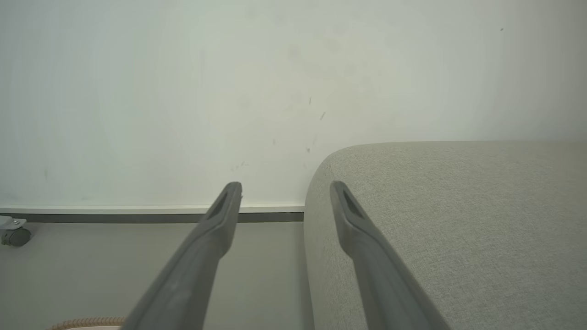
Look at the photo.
### How far is point [504, 15] to point [62, 120] in cm? Round it. Leave out the unit.
103

### How far is point [156, 99] to point [369, 101] in cm? Round it. Leave out the unit.
49

### How far is point [304, 118] to point [436, 278] in cm? Round it. Leave out the unit.
43

### What's the distance to point [156, 99] from the camera position in cm? Round it. Leave out the unit.
51

### What distance is point [436, 278] from the camera at in cm? Round it. Leave out the unit.
19

